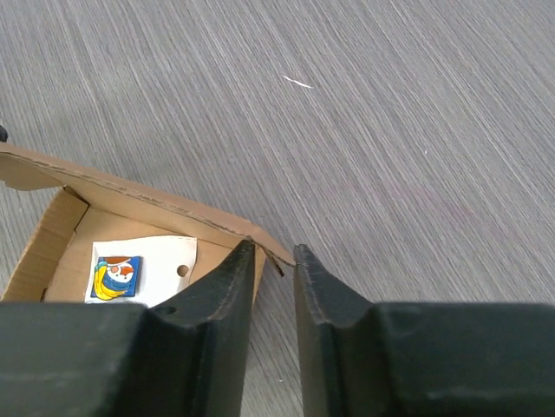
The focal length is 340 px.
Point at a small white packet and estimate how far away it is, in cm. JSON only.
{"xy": [145, 269], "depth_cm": 21.3}
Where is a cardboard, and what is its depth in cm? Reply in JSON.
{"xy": [97, 206], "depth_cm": 21.7}
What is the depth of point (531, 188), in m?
0.254
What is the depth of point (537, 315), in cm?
3.4
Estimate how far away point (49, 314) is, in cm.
3.4
